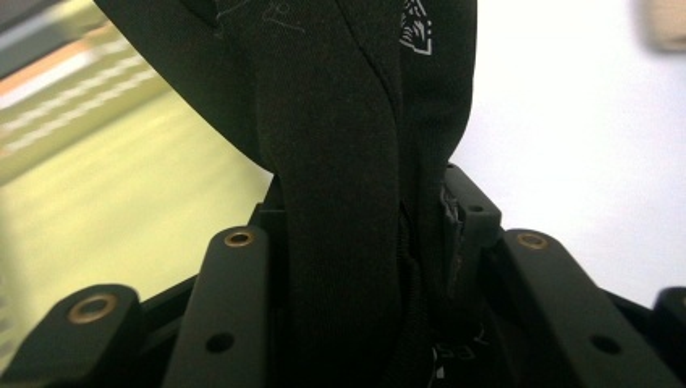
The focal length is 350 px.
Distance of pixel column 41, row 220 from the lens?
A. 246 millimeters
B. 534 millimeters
A

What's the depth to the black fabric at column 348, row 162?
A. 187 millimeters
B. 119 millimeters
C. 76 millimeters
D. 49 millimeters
C

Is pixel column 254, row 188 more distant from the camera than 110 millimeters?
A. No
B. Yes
B

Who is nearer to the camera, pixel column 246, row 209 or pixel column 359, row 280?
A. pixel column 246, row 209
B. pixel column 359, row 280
B

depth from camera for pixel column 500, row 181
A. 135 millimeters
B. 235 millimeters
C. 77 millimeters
B

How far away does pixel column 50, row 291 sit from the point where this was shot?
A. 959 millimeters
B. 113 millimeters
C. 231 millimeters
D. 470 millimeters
C

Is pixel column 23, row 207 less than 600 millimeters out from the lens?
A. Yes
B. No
A

